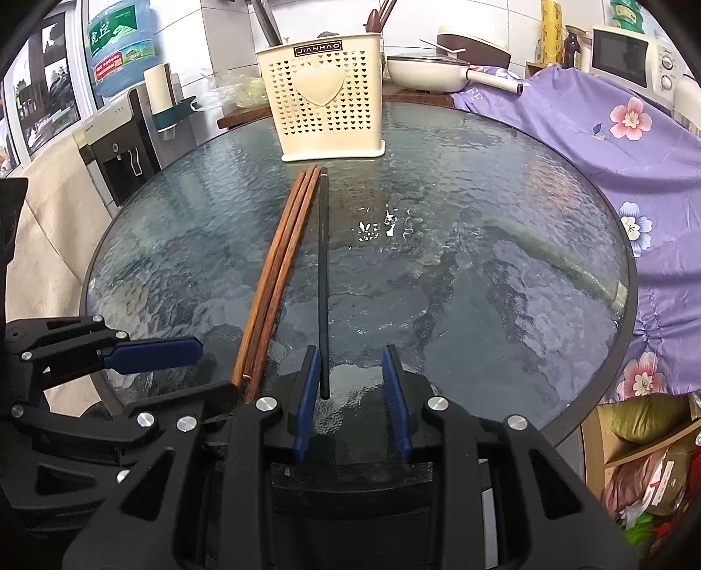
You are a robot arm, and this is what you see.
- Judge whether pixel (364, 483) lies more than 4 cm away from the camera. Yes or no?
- yes
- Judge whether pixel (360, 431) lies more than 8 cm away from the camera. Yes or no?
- yes
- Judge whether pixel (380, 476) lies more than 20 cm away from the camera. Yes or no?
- no
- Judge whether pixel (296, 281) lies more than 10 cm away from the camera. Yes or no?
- yes
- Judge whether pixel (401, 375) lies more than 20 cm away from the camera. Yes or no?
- no
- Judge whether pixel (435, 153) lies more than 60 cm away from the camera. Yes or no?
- no
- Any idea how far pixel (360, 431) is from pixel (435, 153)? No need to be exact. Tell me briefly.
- About 33 cm apart.
